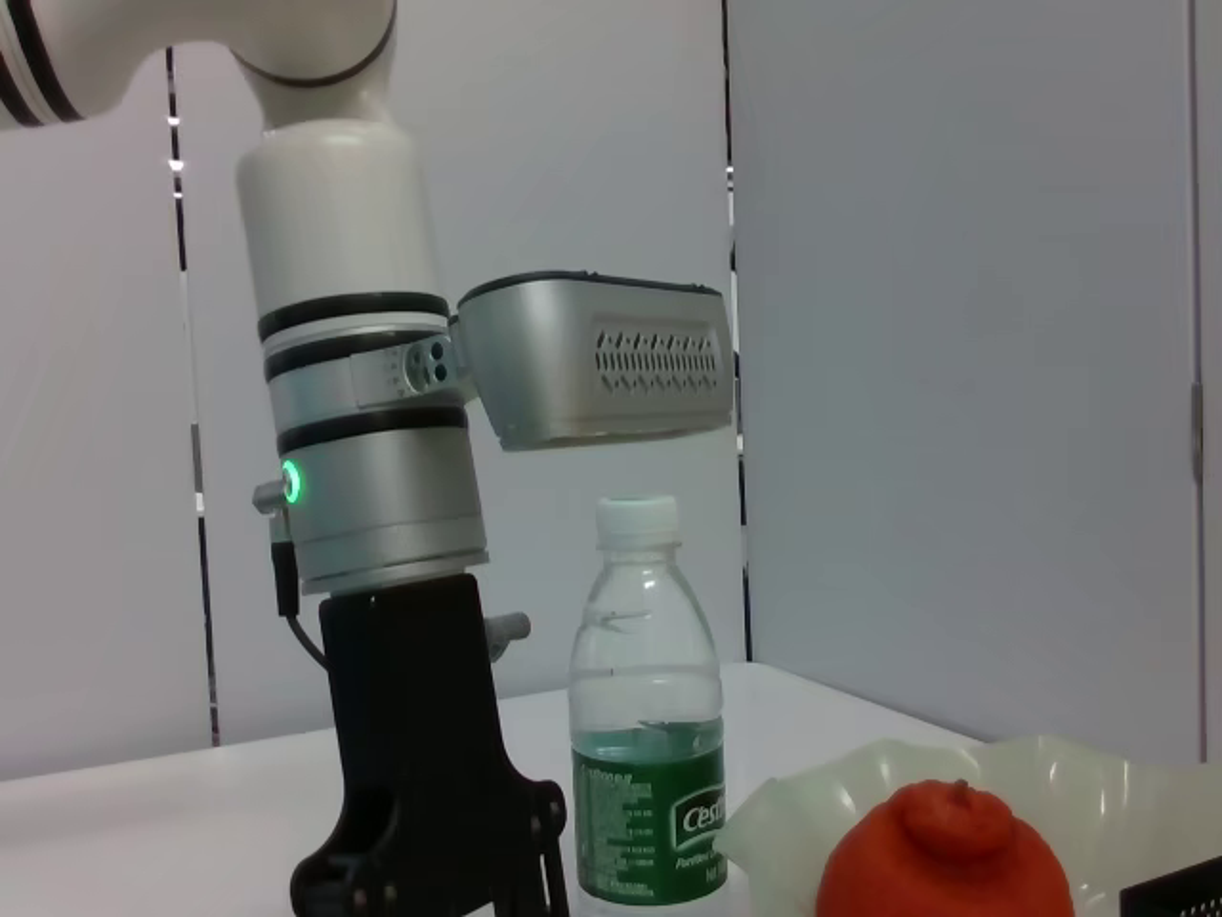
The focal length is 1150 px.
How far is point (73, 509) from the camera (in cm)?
73.7
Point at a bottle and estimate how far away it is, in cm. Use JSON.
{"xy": [642, 669], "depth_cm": 43.2}
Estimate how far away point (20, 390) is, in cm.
72.2
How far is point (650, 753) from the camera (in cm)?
42.9
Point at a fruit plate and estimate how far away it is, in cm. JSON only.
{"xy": [1121, 822], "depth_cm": 47.4}
